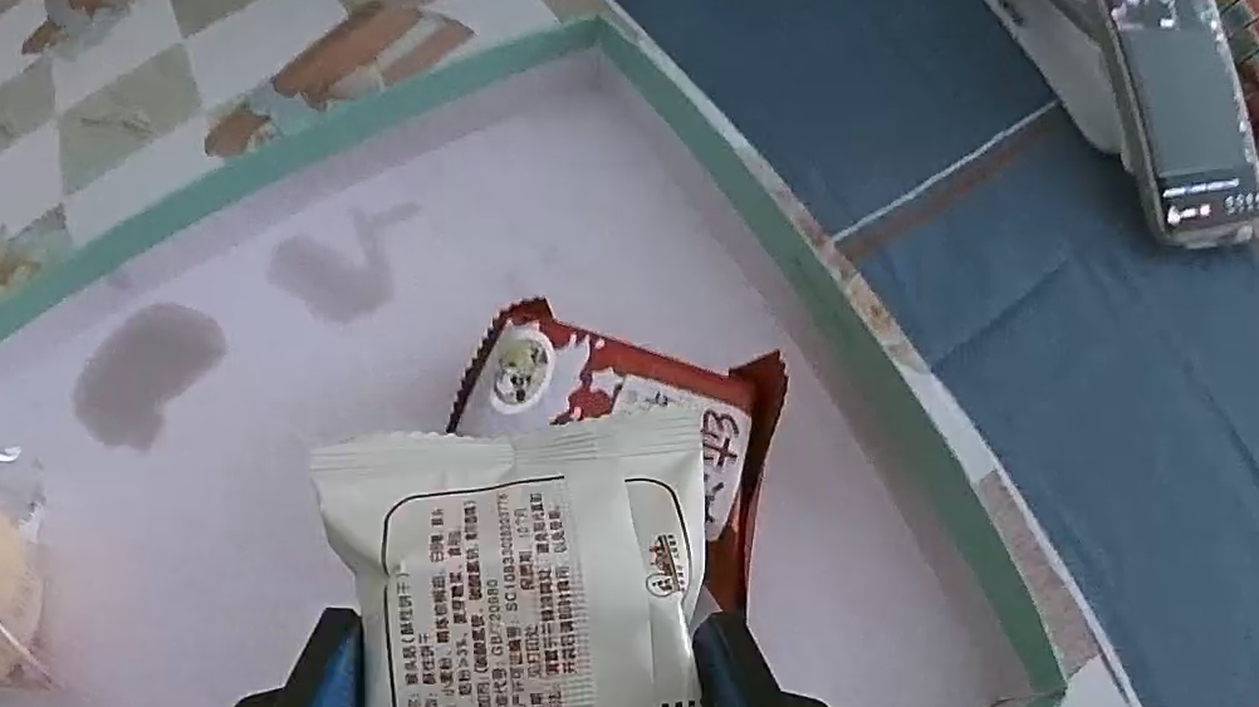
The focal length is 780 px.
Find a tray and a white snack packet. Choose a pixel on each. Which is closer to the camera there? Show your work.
Tray: pixel (886, 356), depth ≈ 16.9 cm
White snack packet: pixel (529, 644), depth ≈ 10.6 cm
Comparison: 10.6 < 16.9
Answer: white snack packet
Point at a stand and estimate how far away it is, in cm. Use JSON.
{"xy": [1079, 70], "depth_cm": 22.5}
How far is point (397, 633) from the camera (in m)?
0.107
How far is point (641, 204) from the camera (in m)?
0.223
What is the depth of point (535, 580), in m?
0.110
